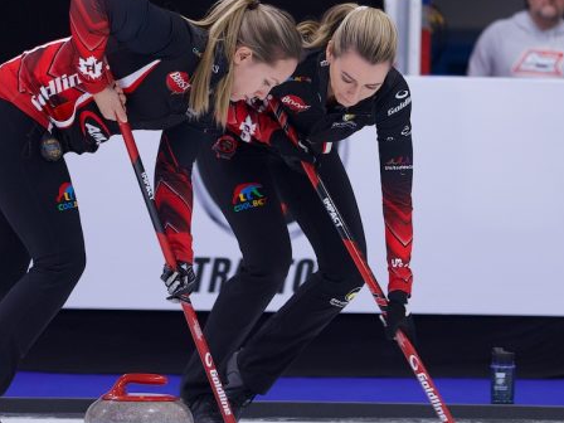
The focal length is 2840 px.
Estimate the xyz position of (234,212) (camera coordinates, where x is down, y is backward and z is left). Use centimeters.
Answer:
(0, -802, 13)

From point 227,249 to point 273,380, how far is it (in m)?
2.43

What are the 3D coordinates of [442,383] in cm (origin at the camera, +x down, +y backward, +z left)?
(65, -1079, -61)

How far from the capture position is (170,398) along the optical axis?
7360 millimetres

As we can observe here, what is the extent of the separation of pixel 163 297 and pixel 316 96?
3.24 meters

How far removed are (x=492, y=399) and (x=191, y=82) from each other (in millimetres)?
2740

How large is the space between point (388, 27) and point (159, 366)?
12.7ft

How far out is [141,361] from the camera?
10.9 m

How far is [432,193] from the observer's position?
1087 centimetres

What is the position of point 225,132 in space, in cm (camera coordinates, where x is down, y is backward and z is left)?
(-22, -805, 16)

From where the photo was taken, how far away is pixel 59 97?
7.08 meters

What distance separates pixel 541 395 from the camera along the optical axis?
1016cm

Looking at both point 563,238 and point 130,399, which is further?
point 563,238

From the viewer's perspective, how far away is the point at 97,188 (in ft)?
35.2

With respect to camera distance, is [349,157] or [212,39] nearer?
[212,39]

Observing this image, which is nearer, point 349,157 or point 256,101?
point 256,101

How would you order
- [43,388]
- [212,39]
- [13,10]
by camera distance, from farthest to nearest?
[13,10] → [43,388] → [212,39]

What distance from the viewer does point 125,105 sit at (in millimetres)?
7191

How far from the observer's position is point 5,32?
13.5 meters

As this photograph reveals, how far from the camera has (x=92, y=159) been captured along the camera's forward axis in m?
10.7

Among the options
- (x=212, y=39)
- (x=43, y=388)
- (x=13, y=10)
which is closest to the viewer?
(x=212, y=39)

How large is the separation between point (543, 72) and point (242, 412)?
4989 mm

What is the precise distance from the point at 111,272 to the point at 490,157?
1.52m
